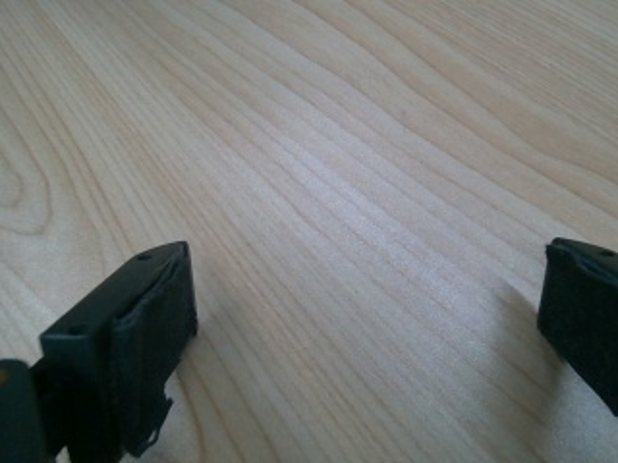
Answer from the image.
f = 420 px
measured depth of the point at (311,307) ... 10.3 centimeters
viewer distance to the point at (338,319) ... 10.2 centimeters
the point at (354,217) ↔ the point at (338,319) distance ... 2.9 centimeters
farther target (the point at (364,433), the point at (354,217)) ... The point at (354,217)
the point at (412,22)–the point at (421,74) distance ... 2.8 centimeters
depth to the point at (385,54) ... 14.6 centimeters
